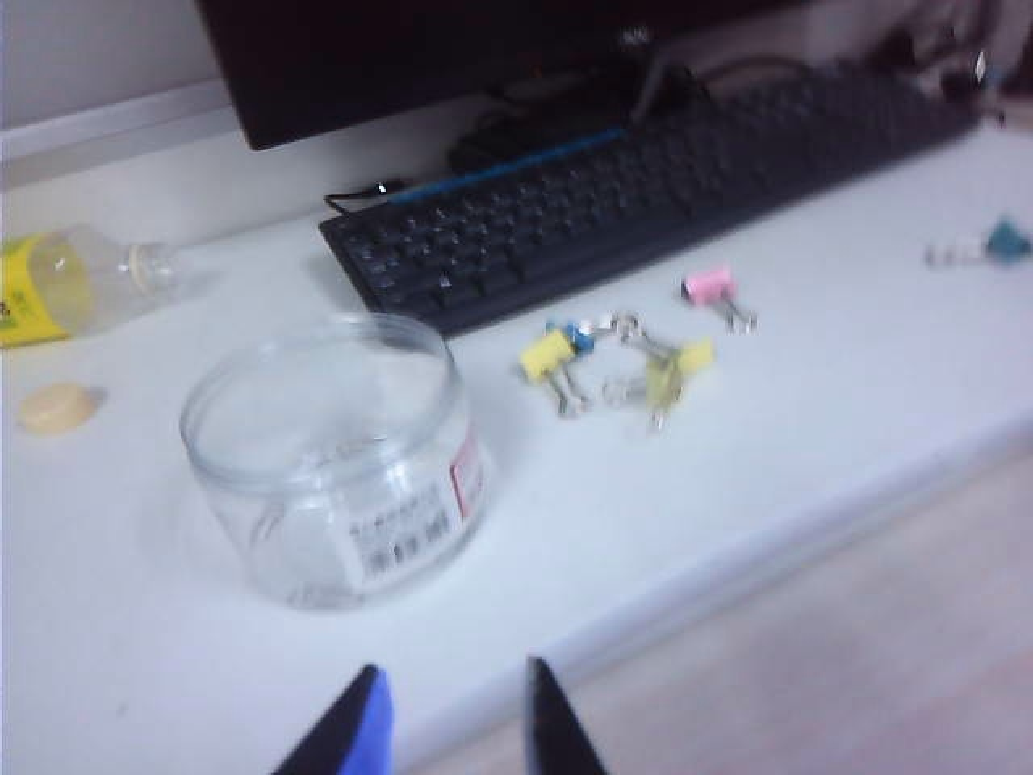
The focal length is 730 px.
Is the width of the box above 3in? Yes or no?
=> yes
Which lies at the greater depth: the yellow-labelled bottle or the box?
=> yellow-labelled bottle
Guess how far the small pale cap is from the lens. Measure in inches. Digits only.
=> 15
